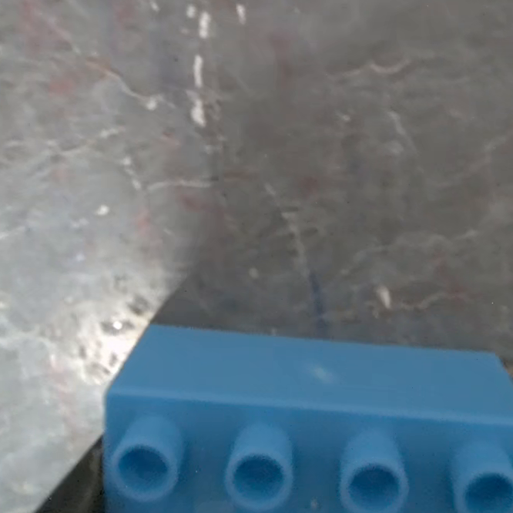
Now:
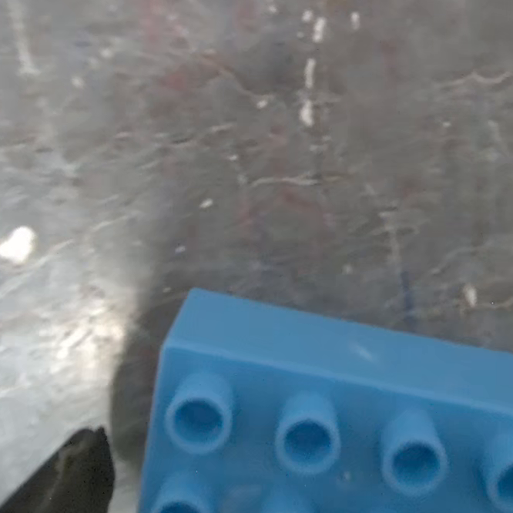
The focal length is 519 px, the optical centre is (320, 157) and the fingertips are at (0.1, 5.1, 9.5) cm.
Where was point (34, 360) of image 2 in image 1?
out of view
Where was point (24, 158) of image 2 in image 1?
out of view
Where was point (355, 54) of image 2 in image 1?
[244, 49]
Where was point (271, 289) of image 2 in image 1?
[176, 297]
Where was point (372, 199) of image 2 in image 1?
[273, 200]
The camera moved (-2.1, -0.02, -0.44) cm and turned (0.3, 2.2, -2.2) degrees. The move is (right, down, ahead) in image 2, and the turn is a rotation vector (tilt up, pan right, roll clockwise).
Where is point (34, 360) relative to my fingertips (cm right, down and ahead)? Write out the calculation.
In image 1: out of view, so can't triangulate
Estimated depth ≈ 9.7 cm
Right of the camera ≈ -5.4 cm
Down from the camera ≈ 3.6 cm
Offset = (right, down, depth) - fingertips = (-5.4, 3.6, 9.7) - (0.1, 5.1, 9.5) = (-5.5, -1.5, 0.2) cm
Between the fingers? no
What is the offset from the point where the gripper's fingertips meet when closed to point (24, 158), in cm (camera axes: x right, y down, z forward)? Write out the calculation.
In image 1: out of view, so can't triangulate
Estimated depth ≈ 9.1 cm
Right of the camera = (x - centre x) * depth / focal length = (24 - 320) * 9.1 / 519 = -5.2 cm
Down from the camera = (y - centre y) * depth / focal length = (158 - 157) * 9.1 / 519 = 0.0 cm
Offset = (right, down, depth) - fingertips = (-5.2, 0.0, 9.1) - (0.1, 5.1, 9.5) = (-5.3, -5.1, -0.4) cm
Between the fingers? no
